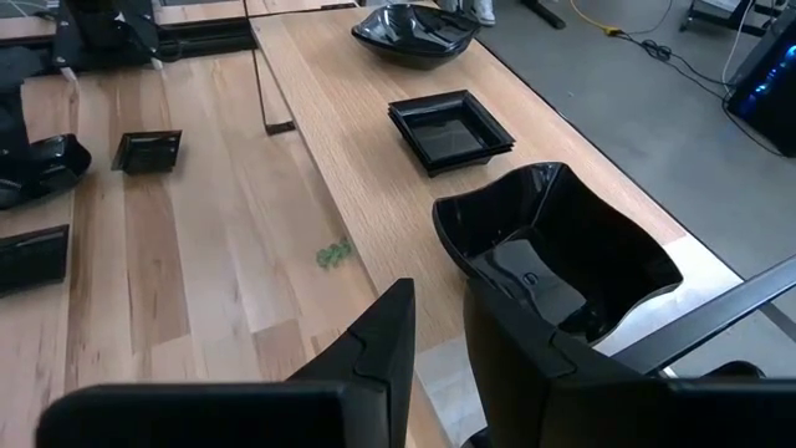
In the direction the gripper is pointing, how far off is the glossy black plate at x=535, y=237? Measure in centimeters.
=> 11.0 centimeters.
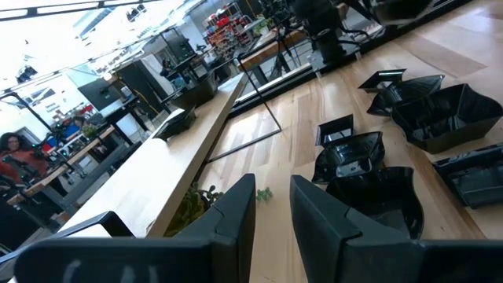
In the direction the gripper is pointing, how far off is the dark pot at x=449, y=118? Measure in centimeters.
=> 22.4 centimeters.
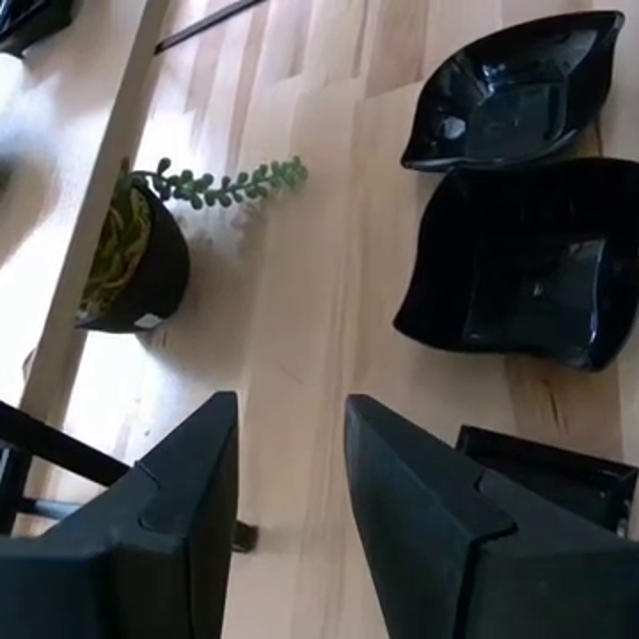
In the direction the gripper is pointing, how far off is the little potted trailing plant? Measure in centimeters.
=> 24.5 centimeters.
